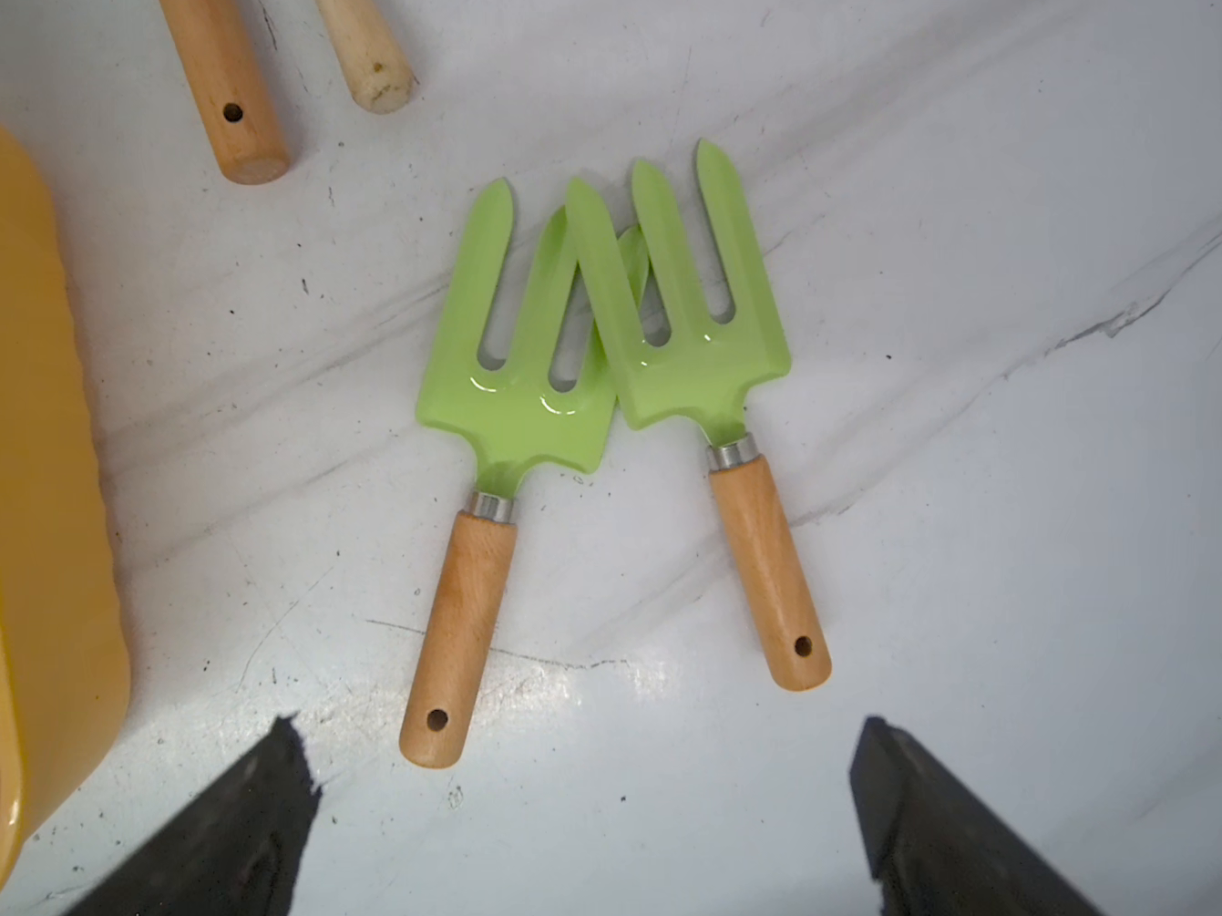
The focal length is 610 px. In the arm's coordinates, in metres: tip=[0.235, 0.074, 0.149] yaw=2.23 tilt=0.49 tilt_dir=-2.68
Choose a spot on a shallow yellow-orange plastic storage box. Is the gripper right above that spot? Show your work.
Shallow yellow-orange plastic storage box: at (12, 396)
Where the gripper would land: (558, 560)
Error right in the image: about -0.148 m
Error up in the image: about 0.054 m
Image right, in the arm's axes = (cos(yaw), sin(yaw)) = (cos(2.23), sin(2.23)) = (-0.612, 0.790)
Image up, in the arm's axes = (-sin(yaw), cos(yaw)) = (-0.790, -0.612)
Move = error right * image right + error up * image up = -0.148 * (-0.612, 0.790) + 0.054 * (-0.790, -0.612) = (0.048, -0.150) m
Target = tip + move = (0.235, 0.074) + (0.048, -0.150) = (0.283, -0.076) m
Distance to move = sqrt(0.048^2 + (-0.150)^2) = 0.157 m
Lined up (within 0.02 m)? 0.157 >= 0.02, so no
